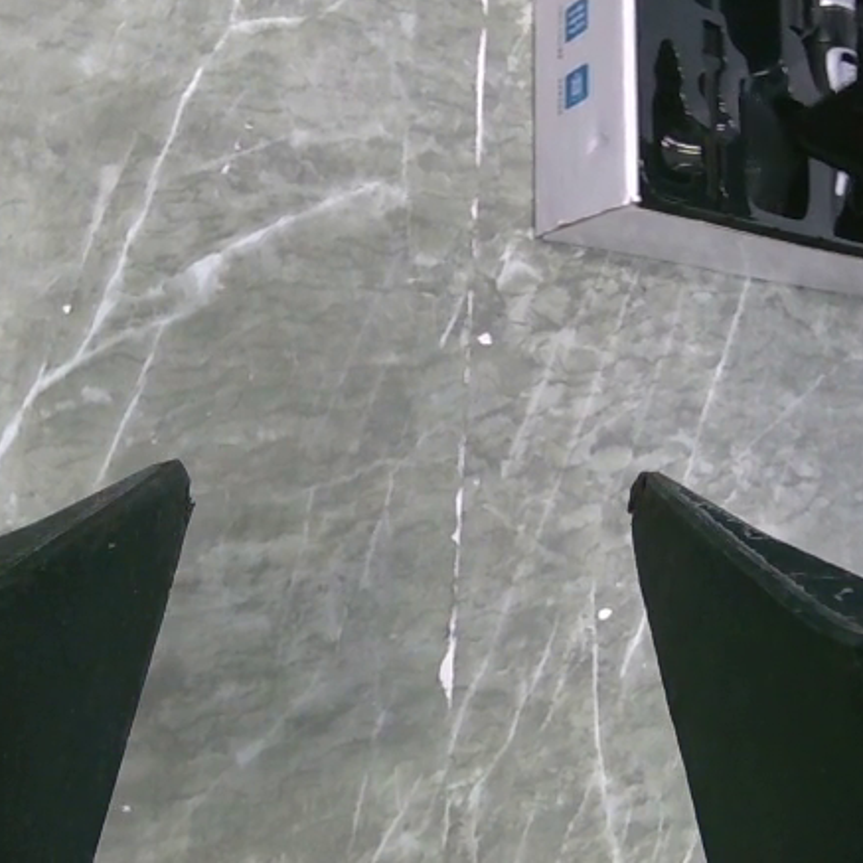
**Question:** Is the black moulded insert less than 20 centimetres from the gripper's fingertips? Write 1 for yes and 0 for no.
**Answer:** 0

